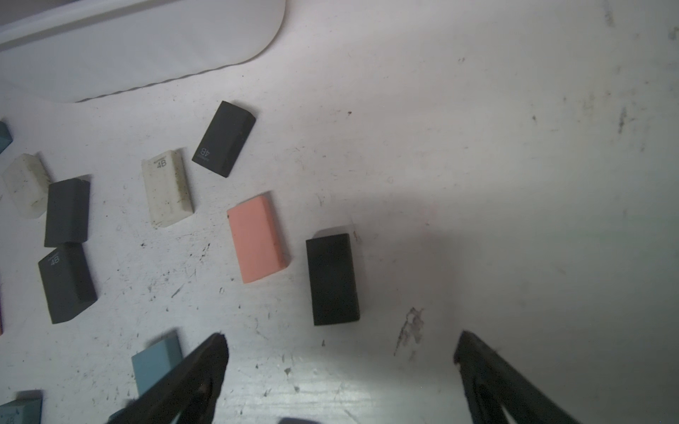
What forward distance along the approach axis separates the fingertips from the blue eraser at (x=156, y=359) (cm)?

2.6 centimetres

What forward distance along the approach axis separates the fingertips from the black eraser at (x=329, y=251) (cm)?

4.9 centimetres

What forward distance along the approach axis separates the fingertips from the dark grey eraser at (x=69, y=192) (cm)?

9.7 centimetres

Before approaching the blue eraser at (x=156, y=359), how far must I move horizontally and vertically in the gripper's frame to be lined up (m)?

left 0.110 metres / down 0.049 metres

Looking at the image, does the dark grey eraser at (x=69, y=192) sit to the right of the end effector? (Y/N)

N

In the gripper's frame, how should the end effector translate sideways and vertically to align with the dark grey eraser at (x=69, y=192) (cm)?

left 20.0 centimetres / up 2.1 centimetres

